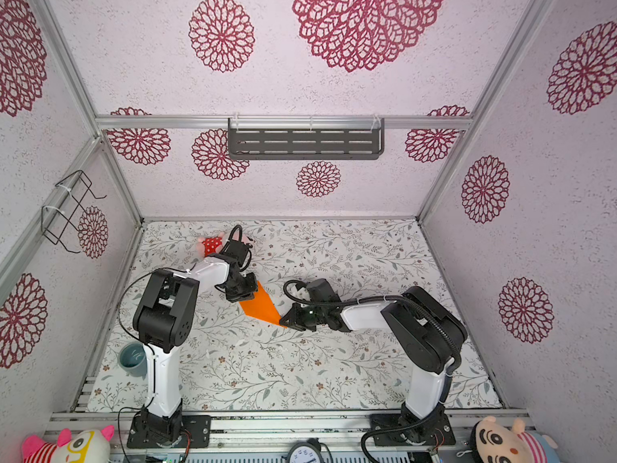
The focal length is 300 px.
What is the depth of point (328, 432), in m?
0.76
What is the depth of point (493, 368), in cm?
90.2
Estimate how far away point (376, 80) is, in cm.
87.3
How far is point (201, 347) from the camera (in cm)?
90.1
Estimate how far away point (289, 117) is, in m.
0.94
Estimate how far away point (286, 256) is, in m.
1.12
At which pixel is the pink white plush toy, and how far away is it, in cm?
(87, 445), 67.4 cm
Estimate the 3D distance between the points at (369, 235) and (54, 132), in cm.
108.1
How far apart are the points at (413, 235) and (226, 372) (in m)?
0.88
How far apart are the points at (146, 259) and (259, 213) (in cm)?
48.1
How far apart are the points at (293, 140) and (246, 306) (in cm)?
55.9
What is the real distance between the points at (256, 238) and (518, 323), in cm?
84.7
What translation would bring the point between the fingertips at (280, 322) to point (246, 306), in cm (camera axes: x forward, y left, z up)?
3.6, 11.2, 4.2
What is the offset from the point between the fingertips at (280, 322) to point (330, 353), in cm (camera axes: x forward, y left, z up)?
-5.8, -14.5, -8.0
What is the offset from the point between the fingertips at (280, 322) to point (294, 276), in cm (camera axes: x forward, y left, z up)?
11.9, -5.4, 13.4
